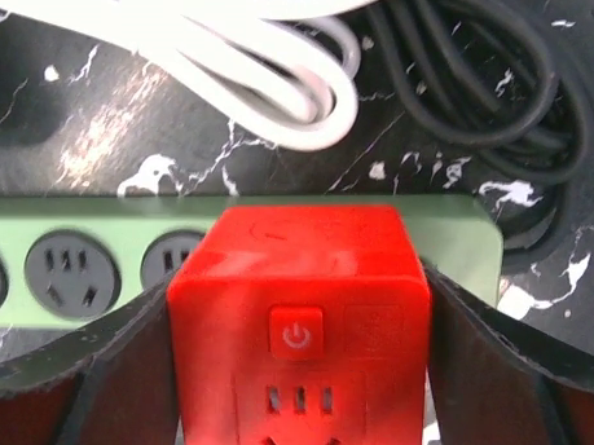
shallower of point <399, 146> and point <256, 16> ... Point <256, 16>.
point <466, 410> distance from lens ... 10 centimeters.
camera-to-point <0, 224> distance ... 19 centimeters.
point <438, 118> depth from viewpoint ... 17 centimeters.
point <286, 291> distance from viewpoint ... 11 centimeters.
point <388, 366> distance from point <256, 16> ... 11 centimeters.
